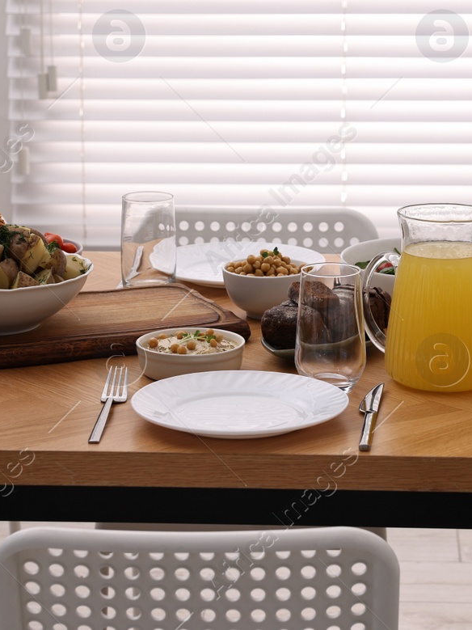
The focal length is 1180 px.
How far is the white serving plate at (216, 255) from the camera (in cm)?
182.3
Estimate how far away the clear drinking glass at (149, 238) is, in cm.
166.7
